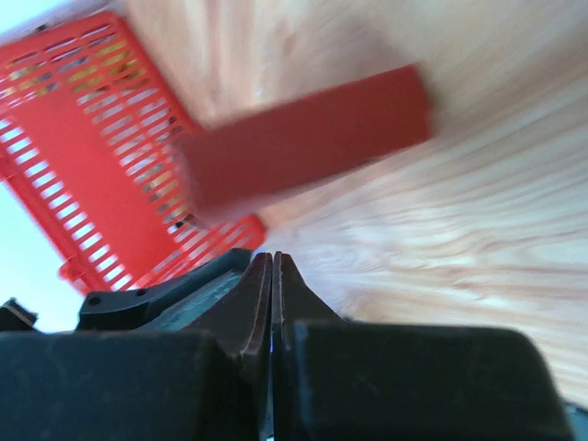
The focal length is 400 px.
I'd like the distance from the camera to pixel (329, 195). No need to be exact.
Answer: 0.26 meters.
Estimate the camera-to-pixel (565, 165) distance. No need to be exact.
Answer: 0.10 meters.
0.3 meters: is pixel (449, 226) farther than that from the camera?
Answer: No.
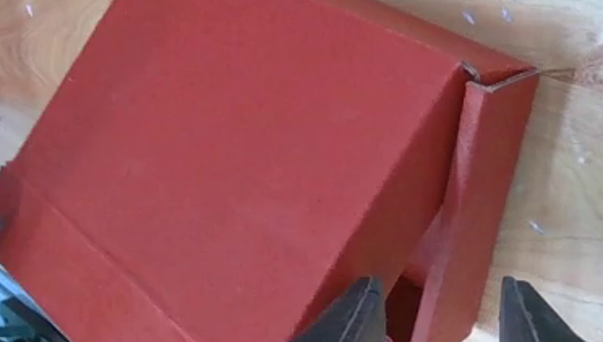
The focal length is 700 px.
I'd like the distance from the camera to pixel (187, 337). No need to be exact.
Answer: 0.16 meters.
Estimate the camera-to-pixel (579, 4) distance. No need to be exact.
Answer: 0.14 meters.
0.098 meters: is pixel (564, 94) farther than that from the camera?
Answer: Yes.
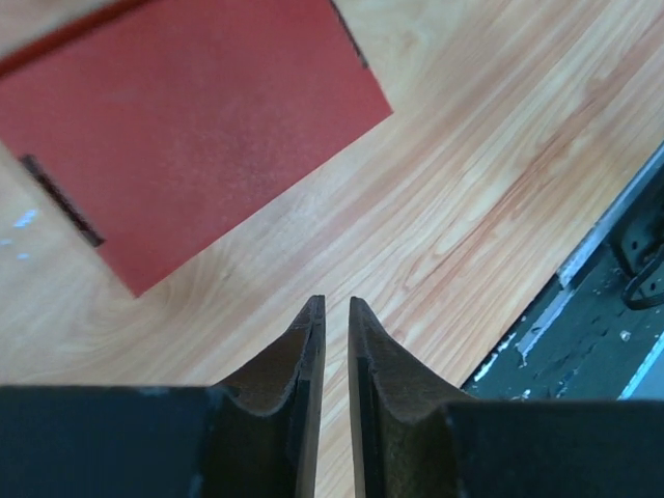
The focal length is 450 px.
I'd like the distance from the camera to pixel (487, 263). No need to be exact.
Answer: 0.26 meters.
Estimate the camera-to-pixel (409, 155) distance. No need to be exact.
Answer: 0.23 meters.
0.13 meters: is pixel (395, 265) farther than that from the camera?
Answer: Yes.
